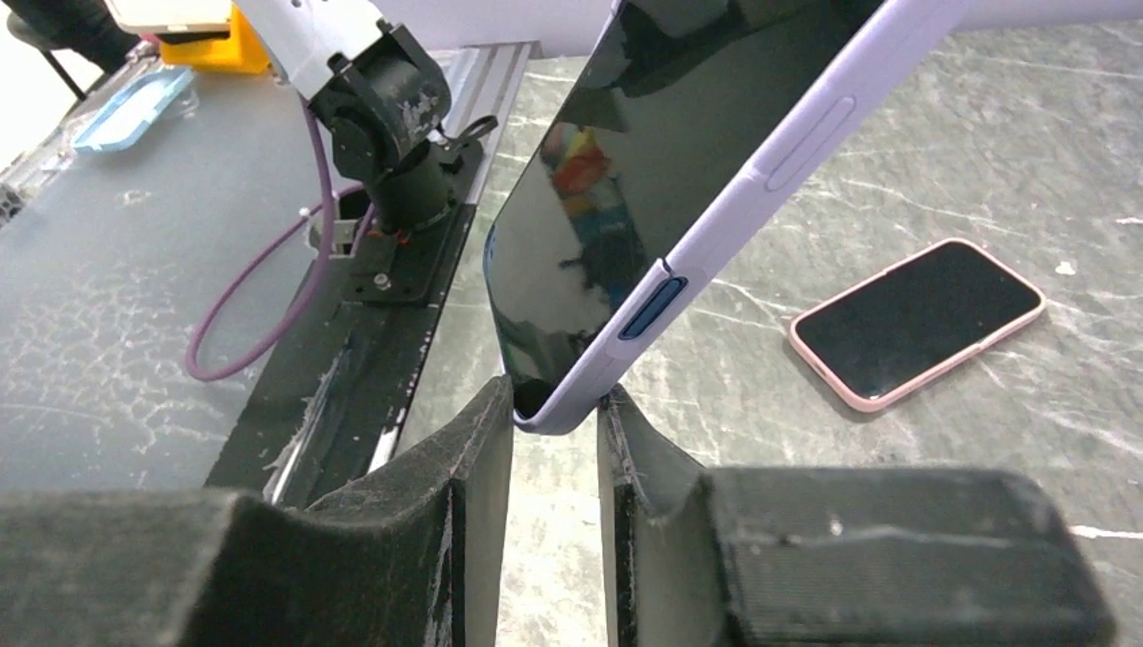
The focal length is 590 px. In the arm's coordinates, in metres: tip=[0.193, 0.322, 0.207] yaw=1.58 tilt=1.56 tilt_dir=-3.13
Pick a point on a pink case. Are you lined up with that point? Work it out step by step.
Pink case: at (917, 321)
Where the gripper would land if lowered straight down: (559, 394)
Offset right in the image: about 0.197 m
Offset up in the image: about 0.152 m
Image right, in the arm's axes = (cos(yaw), sin(yaw)) = (cos(1.58), sin(1.58)) = (-0.009, 1.000)
Image up, in the arm's axes = (-sin(yaw), cos(yaw)) = (-1.000, -0.009)
Move = offset right * image right + offset up * image up = 0.197 * (-0.009, 1.000) + 0.152 * (-1.000, -0.009) = (-0.154, 0.196) m
Target = tip + move = (0.193, 0.322) + (-0.154, 0.196) = (0.039, 0.518) m
Length of the move = sqrt((-0.154)^2 + 0.196^2) = 0.249 m
Lined up (within 0.02 m)? 0.249 >= 0.02, so no
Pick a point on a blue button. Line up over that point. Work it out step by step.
Blue button: at (651, 306)
Where the gripper would land if lowered straight down: (559, 394)
Offset right in the image: about 0.024 m
Offset up in the image: about -0.008 m, after correcting for the viewing angle (in raw pixels, the point is above the landing spot)
Image right, in the arm's axes = (cos(yaw), sin(yaw)) = (cos(1.58), sin(1.58)) = (-0.009, 1.000)
Image up, in the arm's axes = (-sin(yaw), cos(yaw)) = (-1.000, -0.009)
Move = offset right * image right + offset up * image up = 0.024 * (-0.009, 1.000) + (-0.008) * (-1.000, -0.009) = (0.008, 0.024) m
Target = tip + move = (0.193, 0.322) + (0.008, 0.024) = (0.201, 0.346) m
Length of the move = sqrt(0.008^2 + 0.024^2) = 0.025 m
Lined up before moving (within 0.02 m)? 0.025 >= 0.02, so no
